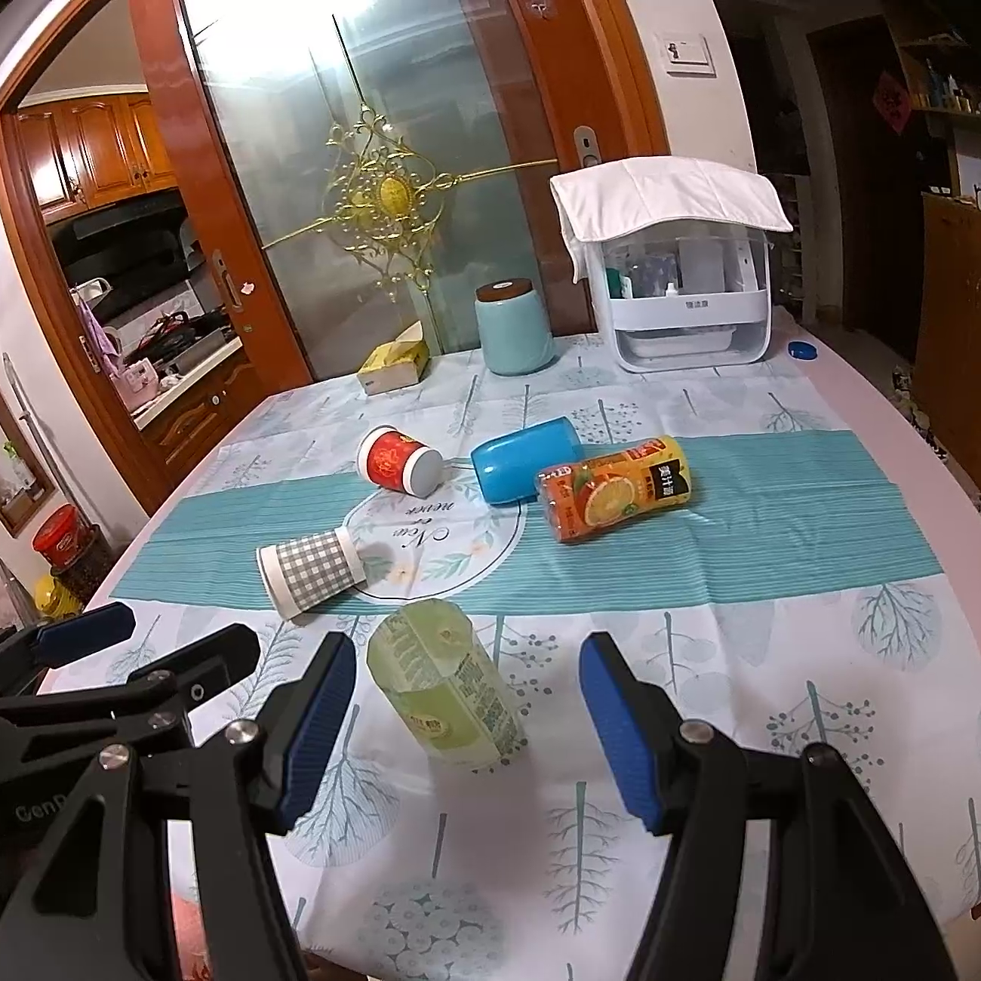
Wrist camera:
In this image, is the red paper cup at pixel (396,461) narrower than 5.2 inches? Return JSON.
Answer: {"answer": true}
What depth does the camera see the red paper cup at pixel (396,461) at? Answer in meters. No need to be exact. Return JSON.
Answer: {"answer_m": 0.47}
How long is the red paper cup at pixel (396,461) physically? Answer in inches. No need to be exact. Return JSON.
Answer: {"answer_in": 4}
